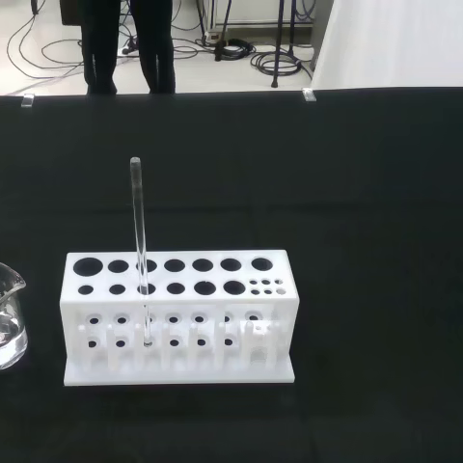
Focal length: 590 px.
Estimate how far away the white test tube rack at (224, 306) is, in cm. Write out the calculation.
Real span ~ 22.6 cm
Edges: (62, 319), (295, 316)
Span in the image = sqrt((295 - 62)**2 + (319 - 316)**2) = 233 px
Distance = focal length * real span / span in the image = 590 * 22.6 / 233 = 57.2 cm
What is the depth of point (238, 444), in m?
0.542
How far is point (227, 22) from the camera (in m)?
2.908
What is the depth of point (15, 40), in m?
2.989
